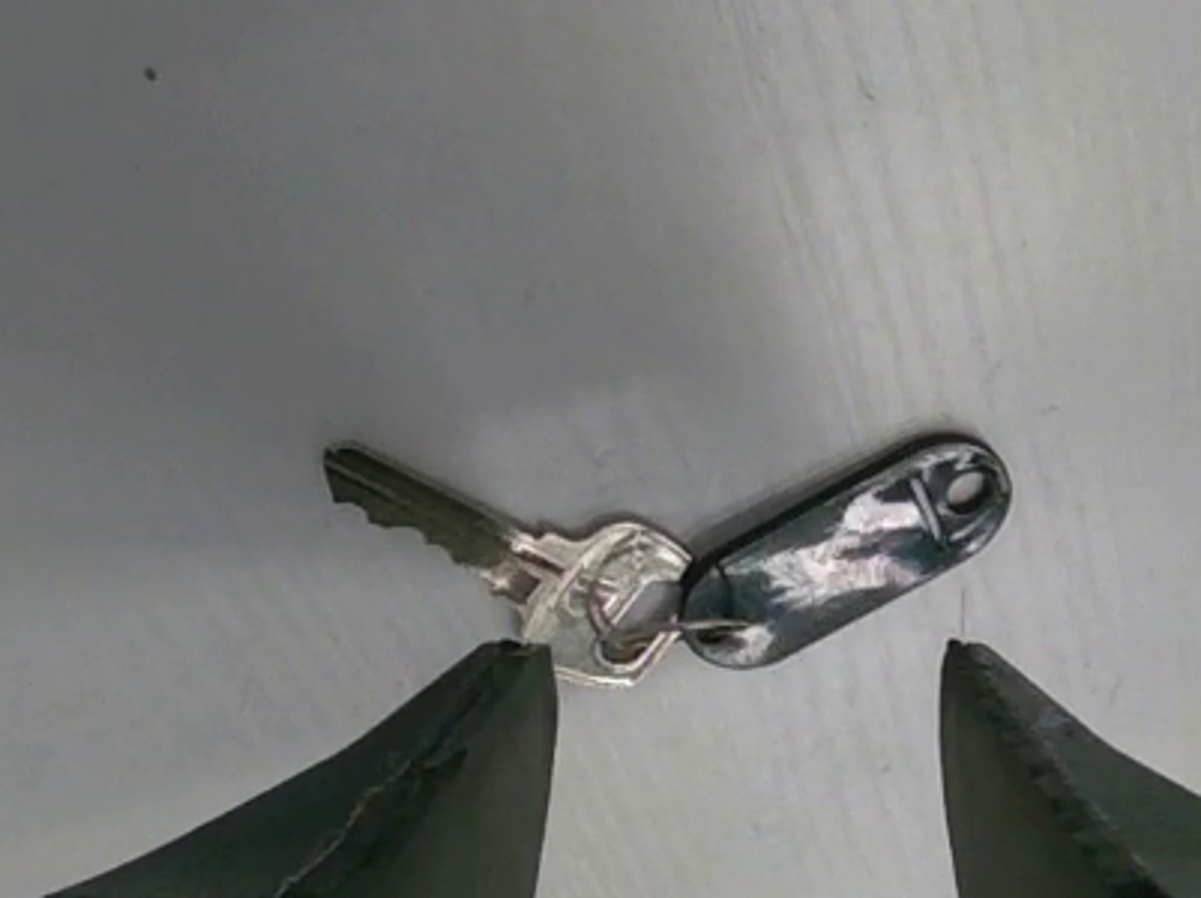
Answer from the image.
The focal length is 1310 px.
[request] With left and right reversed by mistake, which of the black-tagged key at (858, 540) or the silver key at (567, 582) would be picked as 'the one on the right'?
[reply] the silver key
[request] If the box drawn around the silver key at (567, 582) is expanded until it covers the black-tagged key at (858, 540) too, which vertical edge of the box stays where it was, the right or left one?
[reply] left
